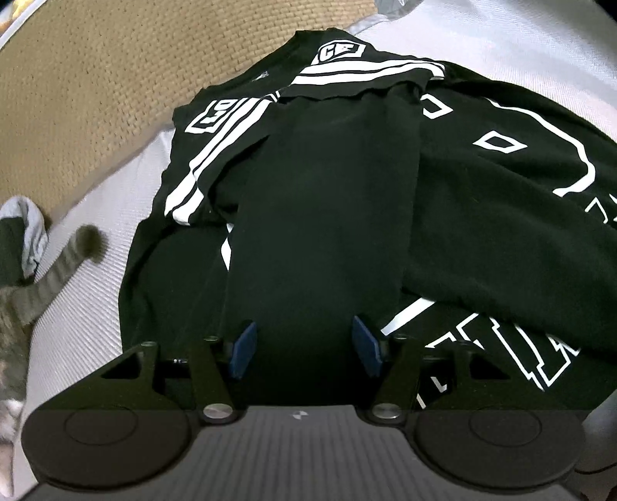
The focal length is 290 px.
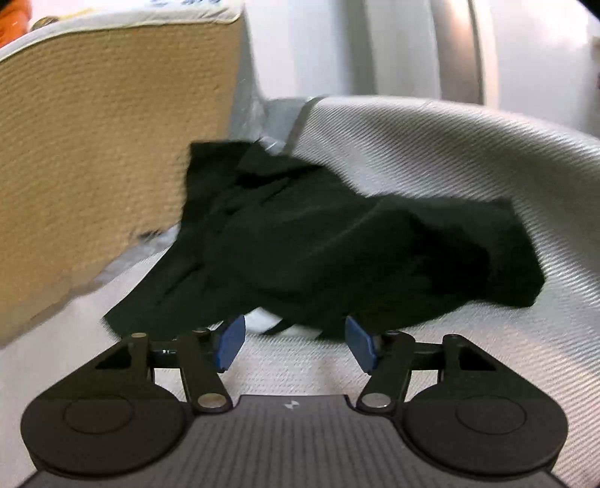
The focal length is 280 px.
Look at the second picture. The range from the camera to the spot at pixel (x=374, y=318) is 19 cm.
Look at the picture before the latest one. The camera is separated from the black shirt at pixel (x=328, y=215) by 17 cm.
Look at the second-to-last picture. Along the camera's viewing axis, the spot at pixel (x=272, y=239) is 17 cm out.
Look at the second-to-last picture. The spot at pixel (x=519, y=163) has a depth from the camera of 15 cm.
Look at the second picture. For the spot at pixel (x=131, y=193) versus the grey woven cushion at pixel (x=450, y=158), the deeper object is the spot at pixel (x=131, y=193).
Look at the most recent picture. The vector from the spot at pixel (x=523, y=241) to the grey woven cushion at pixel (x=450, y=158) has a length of 14 cm.
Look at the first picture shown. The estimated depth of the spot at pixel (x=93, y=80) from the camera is 29 cm.
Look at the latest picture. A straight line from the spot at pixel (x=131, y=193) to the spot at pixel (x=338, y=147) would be 30 cm long.
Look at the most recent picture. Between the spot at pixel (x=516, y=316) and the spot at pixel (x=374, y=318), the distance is 12 cm.
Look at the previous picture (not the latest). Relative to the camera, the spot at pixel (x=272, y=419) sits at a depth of 6 cm.
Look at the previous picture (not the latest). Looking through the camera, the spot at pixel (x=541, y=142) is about 15 cm away.
